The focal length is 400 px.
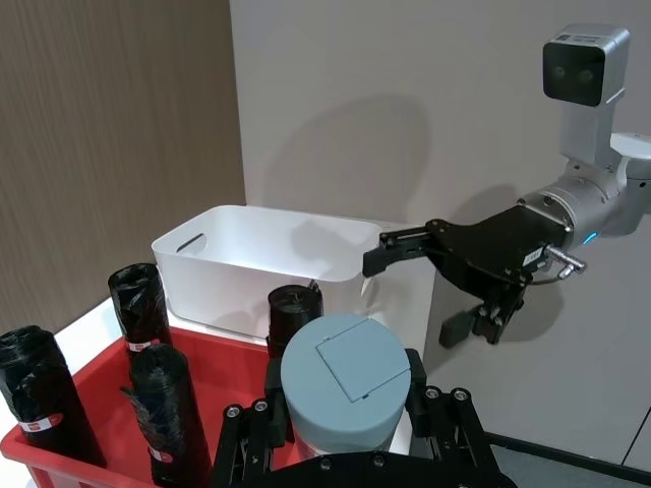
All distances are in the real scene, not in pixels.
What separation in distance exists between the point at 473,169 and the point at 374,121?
0.769 ft

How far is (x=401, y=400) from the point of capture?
0.501ft

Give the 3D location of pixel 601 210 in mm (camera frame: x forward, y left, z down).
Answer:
(317, -219, -22)

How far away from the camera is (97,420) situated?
40.0cm

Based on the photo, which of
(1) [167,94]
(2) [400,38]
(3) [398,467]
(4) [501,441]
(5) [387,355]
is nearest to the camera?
(3) [398,467]

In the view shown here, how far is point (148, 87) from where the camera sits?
2.167 ft

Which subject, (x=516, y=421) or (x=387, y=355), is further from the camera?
(x=516, y=421)

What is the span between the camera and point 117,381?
42.2 cm

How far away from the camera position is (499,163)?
0.834 meters

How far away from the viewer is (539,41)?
2.393 feet

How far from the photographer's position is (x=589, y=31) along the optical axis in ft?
0.799

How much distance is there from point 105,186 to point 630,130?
930 mm

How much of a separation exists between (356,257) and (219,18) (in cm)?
57.7

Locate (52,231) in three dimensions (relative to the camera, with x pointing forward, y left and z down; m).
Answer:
(0.533, 0.369, -0.010)

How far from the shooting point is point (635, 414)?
99.7cm

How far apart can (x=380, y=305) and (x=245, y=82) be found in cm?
60.5

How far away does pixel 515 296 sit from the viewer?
0.834ft

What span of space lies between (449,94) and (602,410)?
2.923 feet

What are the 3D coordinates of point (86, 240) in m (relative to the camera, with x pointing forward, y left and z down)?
(0.587, 0.355, 0.003)

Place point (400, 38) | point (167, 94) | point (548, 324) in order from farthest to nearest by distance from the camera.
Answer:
1. point (548, 324)
2. point (400, 38)
3. point (167, 94)

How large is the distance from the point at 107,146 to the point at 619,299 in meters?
1.074

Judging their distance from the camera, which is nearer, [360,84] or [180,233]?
[180,233]
